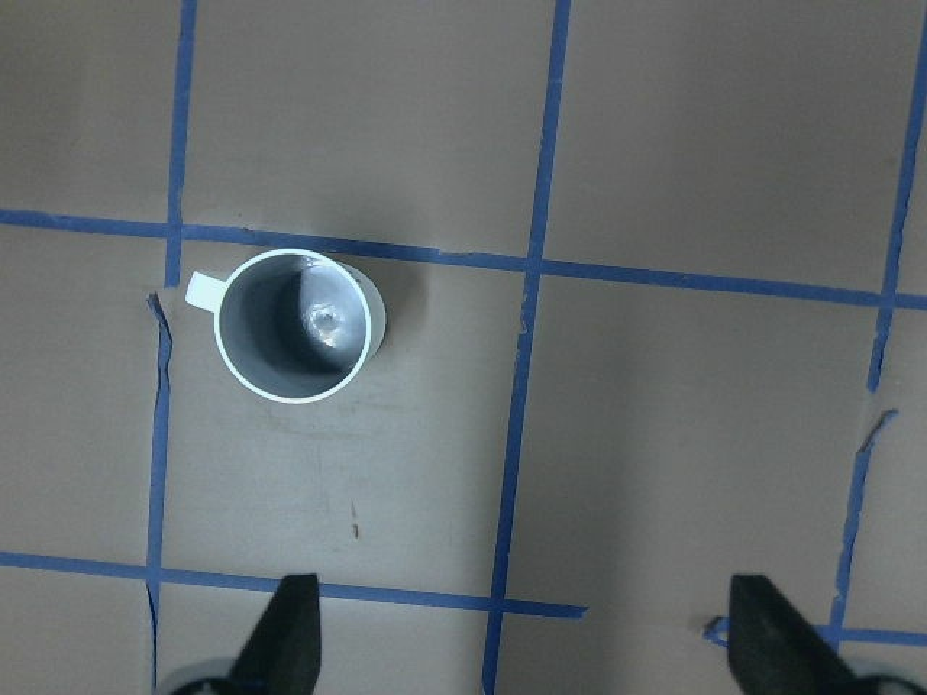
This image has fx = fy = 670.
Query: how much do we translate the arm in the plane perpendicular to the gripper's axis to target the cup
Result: Left 5.1 in; up 1.8 in
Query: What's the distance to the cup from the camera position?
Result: 17.8 in
